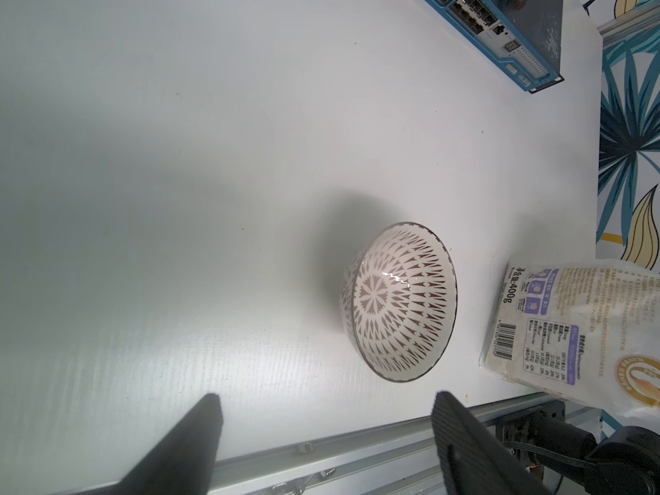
distance camera to point (603,291) (mm) = 301
further back: point (312,367) or point (184,203) = point (312,367)
camera depth of point (312,449) (mm) = 233
